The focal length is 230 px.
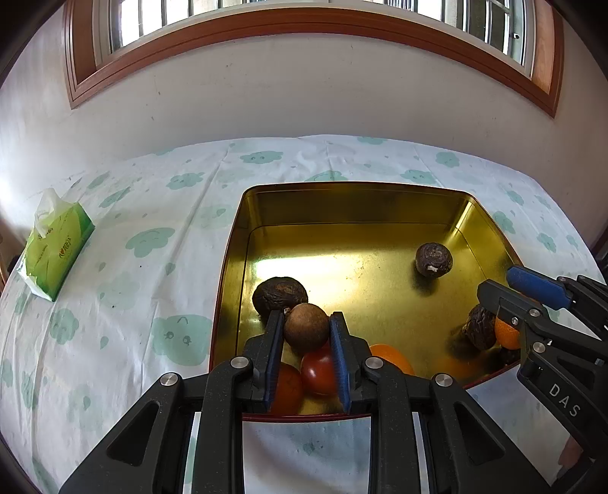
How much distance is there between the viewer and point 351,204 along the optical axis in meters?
0.217

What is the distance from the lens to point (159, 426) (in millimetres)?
41

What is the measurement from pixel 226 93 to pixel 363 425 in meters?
0.613

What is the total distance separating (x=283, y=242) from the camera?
8.63 inches

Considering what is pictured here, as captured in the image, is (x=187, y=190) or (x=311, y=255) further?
(x=187, y=190)

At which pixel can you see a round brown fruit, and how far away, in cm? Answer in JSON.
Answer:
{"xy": [306, 331], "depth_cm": 10.7}

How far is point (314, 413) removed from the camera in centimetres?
12.4

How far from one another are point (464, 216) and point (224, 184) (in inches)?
11.89

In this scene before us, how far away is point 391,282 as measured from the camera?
0.190 m

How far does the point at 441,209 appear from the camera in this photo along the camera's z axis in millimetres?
220

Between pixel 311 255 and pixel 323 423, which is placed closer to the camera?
pixel 323 423

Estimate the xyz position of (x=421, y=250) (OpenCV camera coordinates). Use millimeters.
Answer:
(104, -6, 192)

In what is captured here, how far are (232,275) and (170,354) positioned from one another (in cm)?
8.0

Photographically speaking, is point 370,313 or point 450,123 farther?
point 450,123

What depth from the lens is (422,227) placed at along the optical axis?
23.5cm

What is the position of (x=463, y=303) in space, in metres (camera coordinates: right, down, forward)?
(0.142, 0.042, 0.174)

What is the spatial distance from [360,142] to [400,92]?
0.217m

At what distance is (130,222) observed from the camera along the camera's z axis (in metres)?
0.248
